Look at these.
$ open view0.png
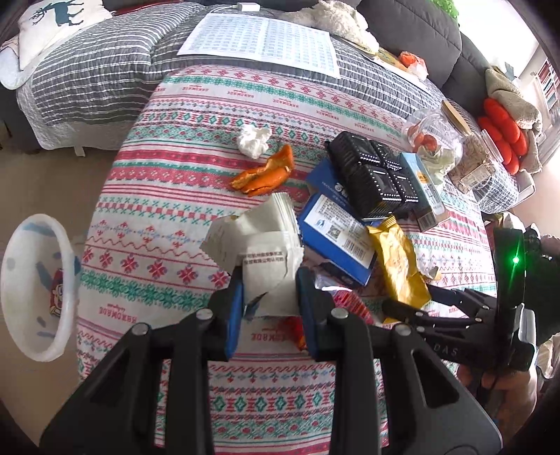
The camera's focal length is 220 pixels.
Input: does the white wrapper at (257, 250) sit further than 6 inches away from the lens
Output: no
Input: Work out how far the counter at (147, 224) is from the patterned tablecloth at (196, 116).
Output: 6.2 inches
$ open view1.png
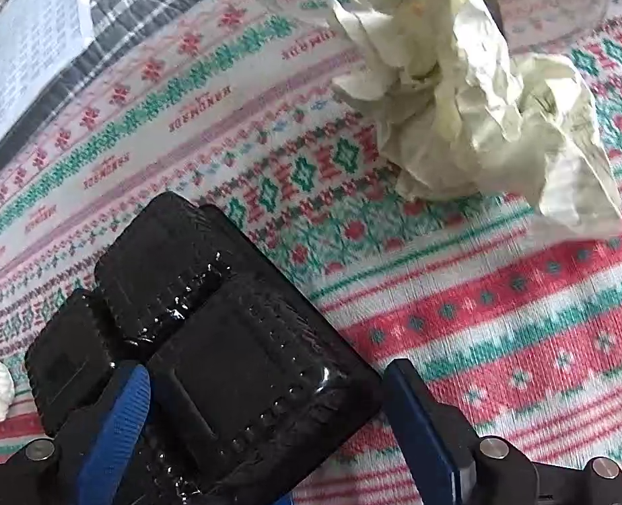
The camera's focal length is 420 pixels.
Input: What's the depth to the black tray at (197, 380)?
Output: 4.3 inches
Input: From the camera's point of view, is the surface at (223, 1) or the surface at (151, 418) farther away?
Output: the surface at (223, 1)
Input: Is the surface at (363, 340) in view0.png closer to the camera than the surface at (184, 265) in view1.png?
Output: yes
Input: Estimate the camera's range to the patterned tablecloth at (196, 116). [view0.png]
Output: 9.7 inches
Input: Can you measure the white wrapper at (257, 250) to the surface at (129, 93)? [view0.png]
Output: 18.2 inches
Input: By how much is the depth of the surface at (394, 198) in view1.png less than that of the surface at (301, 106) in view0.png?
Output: 6.4 inches
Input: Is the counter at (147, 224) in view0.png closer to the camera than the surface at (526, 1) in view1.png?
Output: no
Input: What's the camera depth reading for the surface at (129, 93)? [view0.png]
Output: 12.8 inches
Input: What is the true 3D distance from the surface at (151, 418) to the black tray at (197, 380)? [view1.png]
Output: 0.8 inches
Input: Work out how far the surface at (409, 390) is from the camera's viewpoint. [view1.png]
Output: 3.6 inches
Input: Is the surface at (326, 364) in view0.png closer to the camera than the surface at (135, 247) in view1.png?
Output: no
